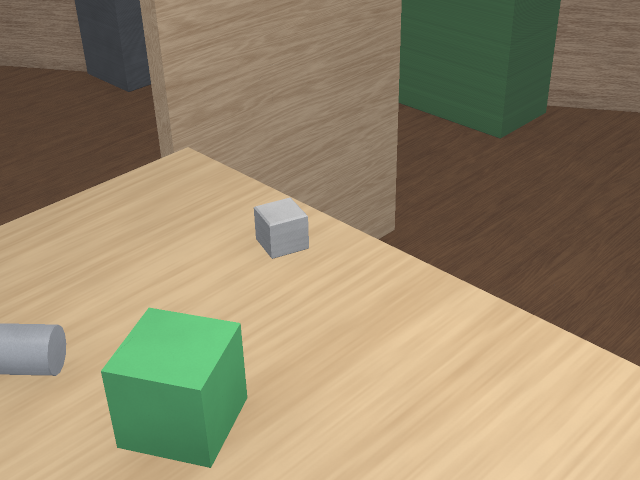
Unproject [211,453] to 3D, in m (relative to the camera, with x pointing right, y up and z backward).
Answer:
(-0.050, -0.099, -0.393)

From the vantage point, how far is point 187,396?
0.373 m

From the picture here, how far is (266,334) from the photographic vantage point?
1.566ft

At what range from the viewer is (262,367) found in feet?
1.489

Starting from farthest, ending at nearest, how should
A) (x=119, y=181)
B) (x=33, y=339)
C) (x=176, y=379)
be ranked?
1. (x=119, y=181)
2. (x=33, y=339)
3. (x=176, y=379)

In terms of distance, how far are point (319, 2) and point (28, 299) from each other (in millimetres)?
1157

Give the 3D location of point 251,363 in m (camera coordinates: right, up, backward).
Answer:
(-0.037, -0.067, -0.457)

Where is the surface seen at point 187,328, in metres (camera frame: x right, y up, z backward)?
(-0.063, -0.042, -0.405)

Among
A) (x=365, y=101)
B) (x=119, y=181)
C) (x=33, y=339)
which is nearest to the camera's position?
(x=33, y=339)

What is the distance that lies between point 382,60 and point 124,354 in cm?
143.7

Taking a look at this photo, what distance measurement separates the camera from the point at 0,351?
43.7 centimetres

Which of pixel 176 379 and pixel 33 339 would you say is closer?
pixel 176 379

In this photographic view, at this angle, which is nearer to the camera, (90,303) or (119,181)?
(90,303)

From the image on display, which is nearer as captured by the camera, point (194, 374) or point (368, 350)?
point (194, 374)

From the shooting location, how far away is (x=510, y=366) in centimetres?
45.0

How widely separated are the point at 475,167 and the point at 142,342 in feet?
6.435

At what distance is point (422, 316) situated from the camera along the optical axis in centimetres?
48.8

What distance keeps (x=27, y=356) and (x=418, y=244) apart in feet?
5.173

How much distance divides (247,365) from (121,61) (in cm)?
242.3

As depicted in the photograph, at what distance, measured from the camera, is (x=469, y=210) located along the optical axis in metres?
2.090

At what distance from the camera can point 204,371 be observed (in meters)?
0.379

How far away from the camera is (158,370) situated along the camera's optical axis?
1.248ft

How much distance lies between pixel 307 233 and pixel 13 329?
0.619 feet
